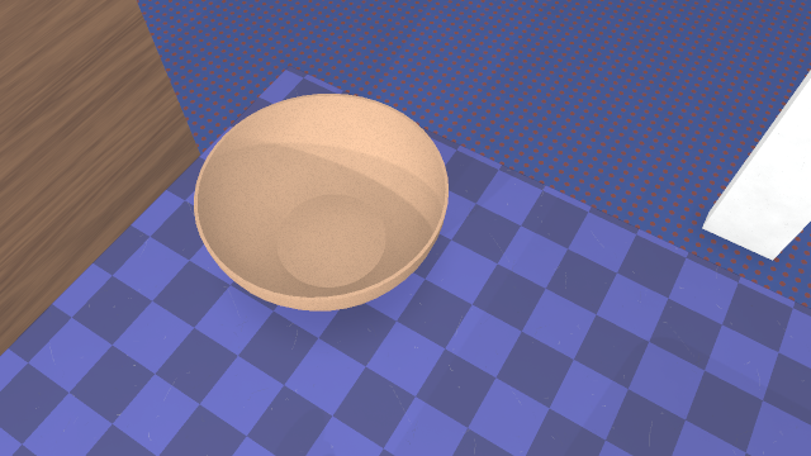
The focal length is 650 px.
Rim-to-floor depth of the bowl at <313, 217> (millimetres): 75
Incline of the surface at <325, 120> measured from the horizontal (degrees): 69
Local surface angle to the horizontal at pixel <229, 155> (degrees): 77
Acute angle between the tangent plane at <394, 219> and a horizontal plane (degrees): 41
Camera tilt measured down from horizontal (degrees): 58
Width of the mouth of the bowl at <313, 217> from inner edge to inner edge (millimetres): 183
